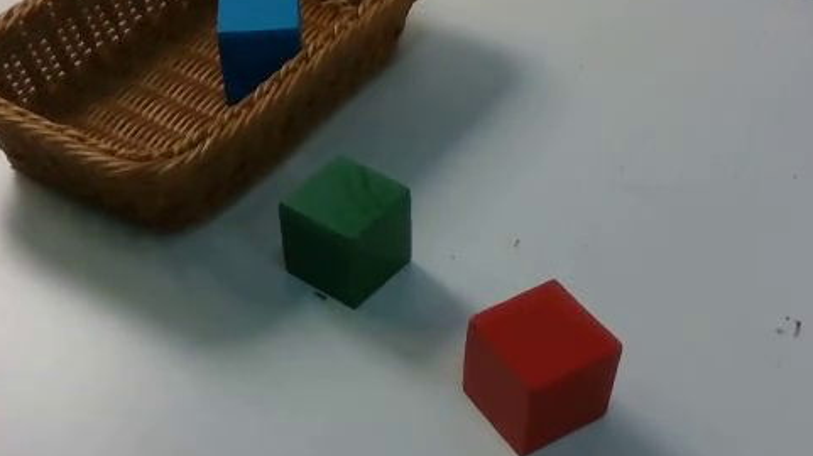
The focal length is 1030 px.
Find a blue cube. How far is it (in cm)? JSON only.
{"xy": [257, 16], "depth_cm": 61.3}
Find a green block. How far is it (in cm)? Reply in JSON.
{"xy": [347, 238], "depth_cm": 50.4}
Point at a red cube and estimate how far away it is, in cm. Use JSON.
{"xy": [543, 358], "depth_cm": 44.5}
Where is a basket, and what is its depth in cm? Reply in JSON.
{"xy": [92, 80], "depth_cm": 67.3}
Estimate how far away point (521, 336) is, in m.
0.45
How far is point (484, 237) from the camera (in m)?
0.57
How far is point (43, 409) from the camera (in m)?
0.51
